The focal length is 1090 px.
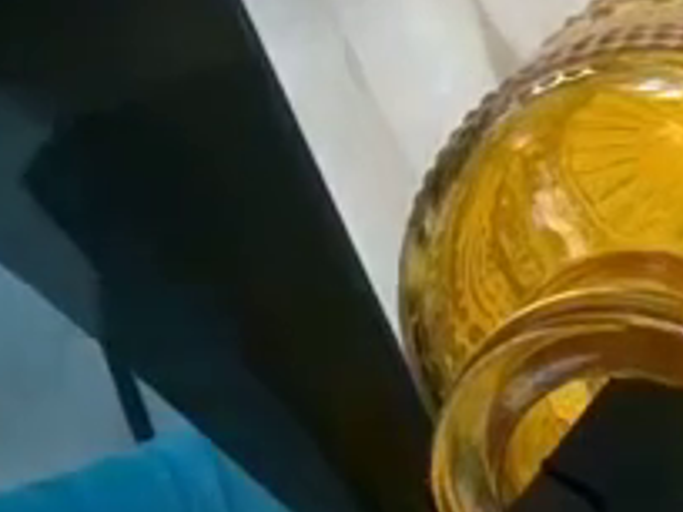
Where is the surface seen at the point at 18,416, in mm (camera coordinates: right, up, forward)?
(-659, -338, 2604)

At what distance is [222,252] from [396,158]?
1.304 ft

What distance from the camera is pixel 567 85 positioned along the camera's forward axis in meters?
0.113

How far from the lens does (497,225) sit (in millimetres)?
115

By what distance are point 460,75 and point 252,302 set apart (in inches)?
14.80

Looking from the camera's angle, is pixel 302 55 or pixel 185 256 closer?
pixel 185 256

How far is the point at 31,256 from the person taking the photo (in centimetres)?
9.7

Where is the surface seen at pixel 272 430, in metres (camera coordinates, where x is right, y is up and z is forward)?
(-0.005, -0.015, 0.101)

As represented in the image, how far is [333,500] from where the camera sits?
0.338 feet

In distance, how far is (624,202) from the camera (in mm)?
108

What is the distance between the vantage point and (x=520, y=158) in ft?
0.374

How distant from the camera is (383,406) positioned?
11.2 centimetres

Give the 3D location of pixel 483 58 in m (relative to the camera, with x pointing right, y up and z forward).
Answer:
(0.060, 0.083, 0.454)

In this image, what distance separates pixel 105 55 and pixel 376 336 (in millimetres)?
39

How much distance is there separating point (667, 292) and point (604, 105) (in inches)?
1.02

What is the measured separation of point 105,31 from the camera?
0.339ft

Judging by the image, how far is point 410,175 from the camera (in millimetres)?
490

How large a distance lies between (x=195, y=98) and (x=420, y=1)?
0.388 meters

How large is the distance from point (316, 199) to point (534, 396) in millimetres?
37
